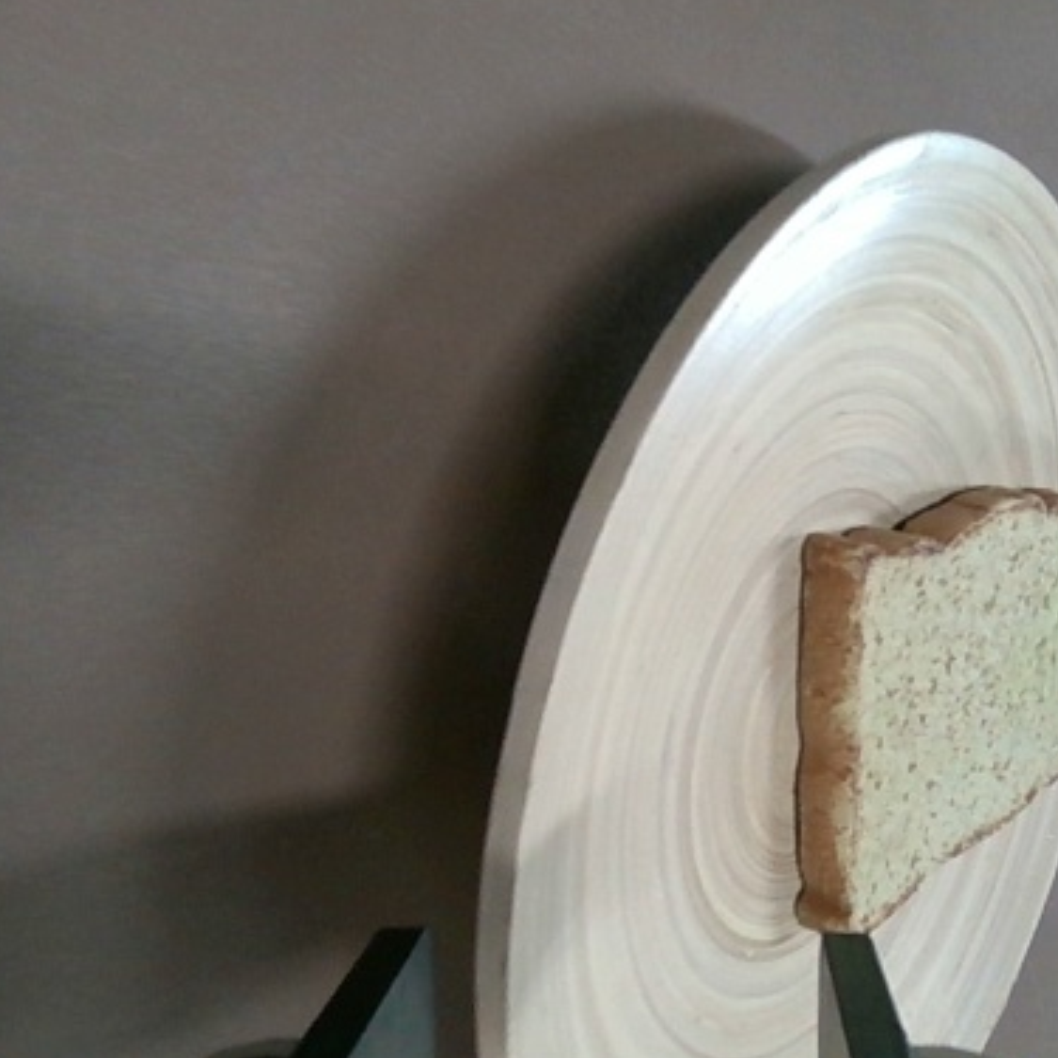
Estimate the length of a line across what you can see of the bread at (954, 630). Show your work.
True size ≈ 11.3 cm
Endpoints: (950, 856), (957, 495)
Size in the image = sqrt((957 - 950)^2 + (856 - 495)^2) = 361 px
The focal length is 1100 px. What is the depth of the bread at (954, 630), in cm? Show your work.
Distance = focal length * true size / size in the image = 1100 * 11.3 / 361 = 34.4 cm
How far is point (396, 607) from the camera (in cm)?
19.7
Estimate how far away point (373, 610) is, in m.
0.194
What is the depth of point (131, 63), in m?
0.145
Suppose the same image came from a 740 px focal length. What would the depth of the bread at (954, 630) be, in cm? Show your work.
Distance = focal length * true size / size in the image = 740 * 11.3 / 361 = 23.2 cm
